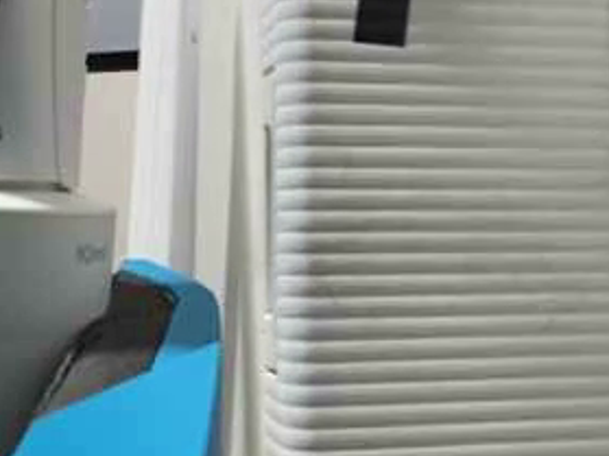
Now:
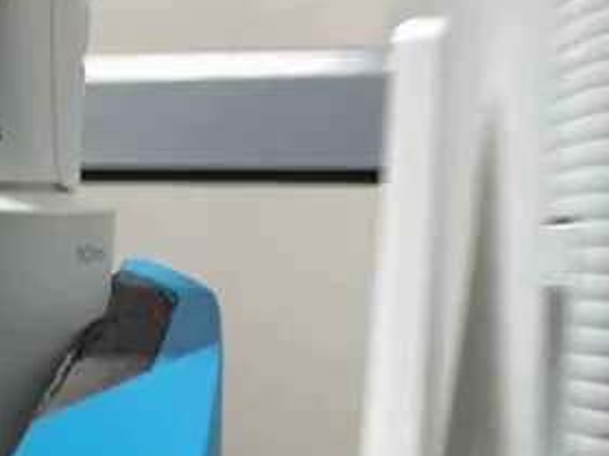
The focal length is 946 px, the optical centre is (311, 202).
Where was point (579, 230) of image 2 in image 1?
[277, 74]
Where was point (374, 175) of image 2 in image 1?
[134, 57]
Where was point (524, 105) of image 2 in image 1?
out of view
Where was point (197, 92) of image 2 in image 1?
out of view
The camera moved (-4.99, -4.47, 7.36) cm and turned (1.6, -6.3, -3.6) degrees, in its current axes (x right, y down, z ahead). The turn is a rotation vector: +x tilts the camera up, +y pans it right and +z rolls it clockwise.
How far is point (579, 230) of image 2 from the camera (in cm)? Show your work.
Same point in image 1: (277, 74)
Lens distortion: small
Corrected for the turn = (277, 74) rotated by (-1.6, 6.3, 3.6) degrees = (388, 102)
Parallax in x = 388 - 579 = -191 px
Pixels from centre = 388 - 311 = 77 px
Depth = (focal length * move right - pixels from centre * move ahead) / parallax = (946 * (-4.99) - 77 * 7.36) / (-191) = (-4720.54 - 566.72) / (-191) = -5287.26 / (-191) = 27.7 cm
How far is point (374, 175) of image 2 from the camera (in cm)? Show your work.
Same point in image 1: (134, 57)
Lens distortion: small
Corrected for the turn = (134, 57) rotated by (-1.6, 6.3, 3.6) degrees = (249, 78)
Parallax in x = 249 - 374 = -125 px
Pixels from centre = 249 - 311 = -62 px
Depth = (focal length * move right - pixels from centre * move ahead) / parallax = (946 * (-4.99) - (-62) * 7.36) / (-125) = (-4720.54 - (-456.32)) / (-125) = -4264.22 / (-125) = 34.1 cm
